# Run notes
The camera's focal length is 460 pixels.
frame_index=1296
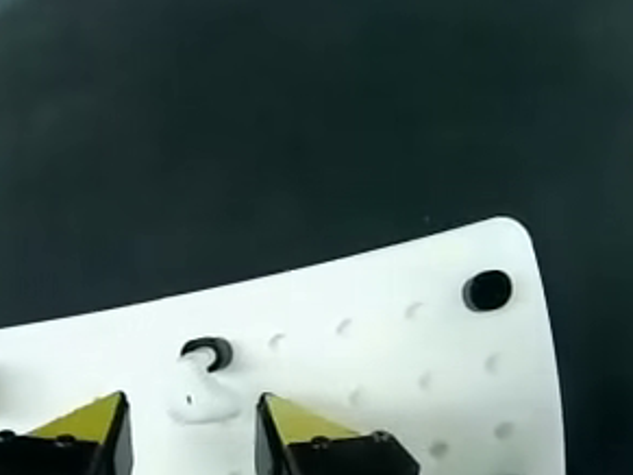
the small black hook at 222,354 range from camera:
126mm
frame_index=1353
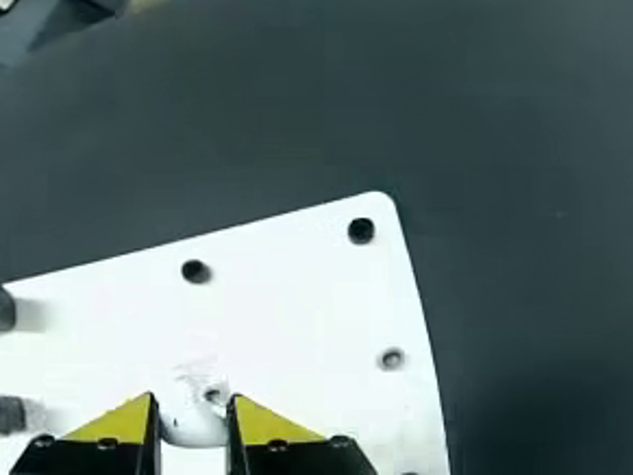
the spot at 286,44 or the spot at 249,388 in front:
the spot at 249,388
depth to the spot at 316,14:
264mm
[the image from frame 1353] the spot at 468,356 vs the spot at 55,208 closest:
the spot at 468,356
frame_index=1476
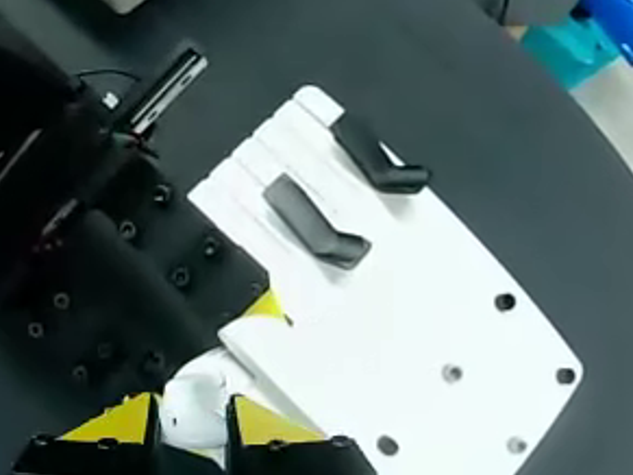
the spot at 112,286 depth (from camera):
122mm
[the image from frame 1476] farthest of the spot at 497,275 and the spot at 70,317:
the spot at 497,275
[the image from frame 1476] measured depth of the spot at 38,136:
109mm
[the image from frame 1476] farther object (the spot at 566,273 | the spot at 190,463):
the spot at 566,273
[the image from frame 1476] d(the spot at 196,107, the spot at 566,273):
305mm
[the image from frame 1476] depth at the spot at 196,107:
302mm
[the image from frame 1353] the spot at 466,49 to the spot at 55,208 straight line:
267mm
